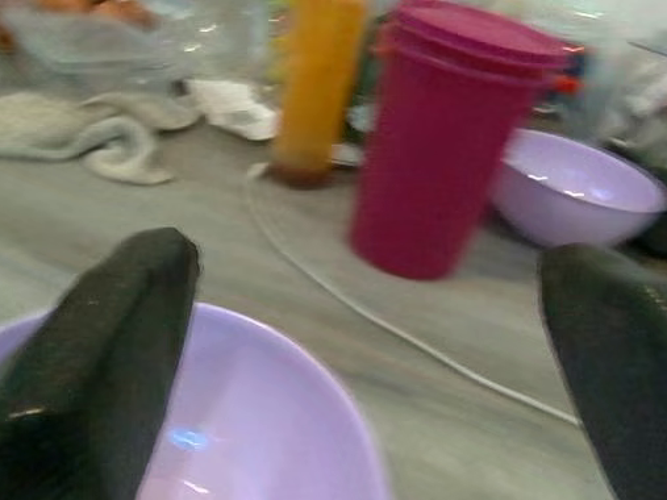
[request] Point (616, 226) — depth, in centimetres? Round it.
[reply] 38 centimetres
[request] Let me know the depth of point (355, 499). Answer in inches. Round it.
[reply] 6 inches
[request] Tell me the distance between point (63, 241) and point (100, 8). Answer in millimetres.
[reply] 348 millimetres
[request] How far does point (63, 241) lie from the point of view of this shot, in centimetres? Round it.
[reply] 31 centimetres
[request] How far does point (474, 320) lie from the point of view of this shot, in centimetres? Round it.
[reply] 33 centimetres
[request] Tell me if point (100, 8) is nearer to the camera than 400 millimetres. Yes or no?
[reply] No
